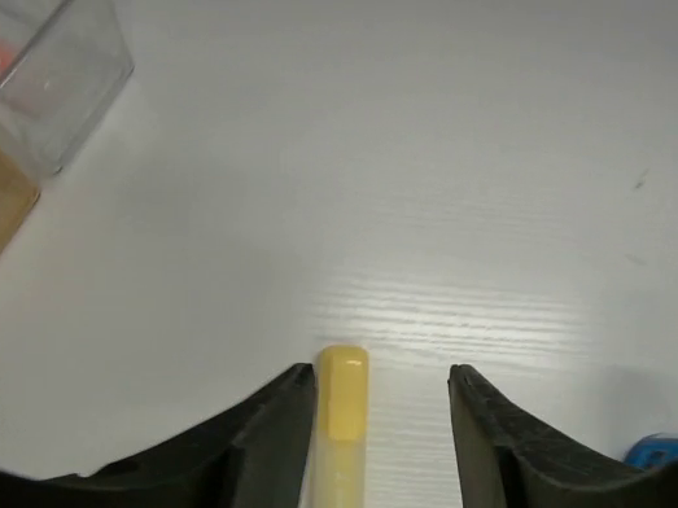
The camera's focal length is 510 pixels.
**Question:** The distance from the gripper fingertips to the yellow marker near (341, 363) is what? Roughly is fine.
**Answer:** I estimate 0.09 metres.

